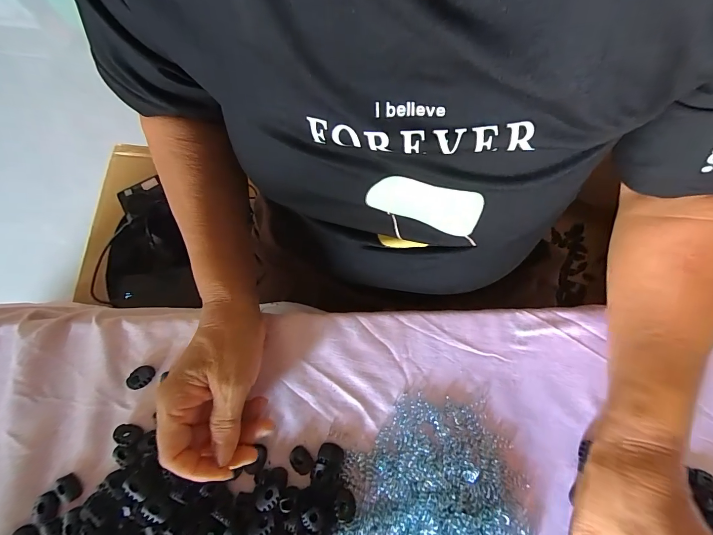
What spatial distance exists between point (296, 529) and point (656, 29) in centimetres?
37.0

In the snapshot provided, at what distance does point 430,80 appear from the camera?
0.16 m

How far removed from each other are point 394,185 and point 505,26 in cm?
10.5

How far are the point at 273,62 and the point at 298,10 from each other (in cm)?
3.2

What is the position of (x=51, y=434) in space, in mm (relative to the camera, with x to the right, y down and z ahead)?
(-269, 147, 287)

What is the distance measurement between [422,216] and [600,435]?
0.20m

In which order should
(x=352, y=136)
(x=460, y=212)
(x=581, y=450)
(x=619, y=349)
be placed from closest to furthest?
(x=352, y=136) < (x=460, y=212) < (x=619, y=349) < (x=581, y=450)

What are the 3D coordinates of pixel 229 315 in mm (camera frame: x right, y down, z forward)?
(-98, 37, 255)

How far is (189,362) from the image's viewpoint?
9.54 inches

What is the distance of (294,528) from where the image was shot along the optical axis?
10.37 inches

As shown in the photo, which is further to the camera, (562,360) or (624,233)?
(562,360)

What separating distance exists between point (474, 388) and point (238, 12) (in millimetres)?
322

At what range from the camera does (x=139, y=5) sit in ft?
0.59

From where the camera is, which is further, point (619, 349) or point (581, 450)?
point (581, 450)

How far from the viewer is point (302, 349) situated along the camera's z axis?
30.9cm

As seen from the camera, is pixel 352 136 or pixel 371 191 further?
pixel 371 191

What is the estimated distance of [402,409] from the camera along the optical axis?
0.979 ft

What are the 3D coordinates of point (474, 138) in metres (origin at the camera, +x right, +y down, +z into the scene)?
(0.065, -0.071, 0.183)

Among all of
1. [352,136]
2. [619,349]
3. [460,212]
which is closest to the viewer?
[352,136]

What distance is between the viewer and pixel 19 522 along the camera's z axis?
0.27m

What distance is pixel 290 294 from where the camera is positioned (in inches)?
16.19

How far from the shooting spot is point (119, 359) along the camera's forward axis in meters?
0.30

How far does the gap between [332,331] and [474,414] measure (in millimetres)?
148
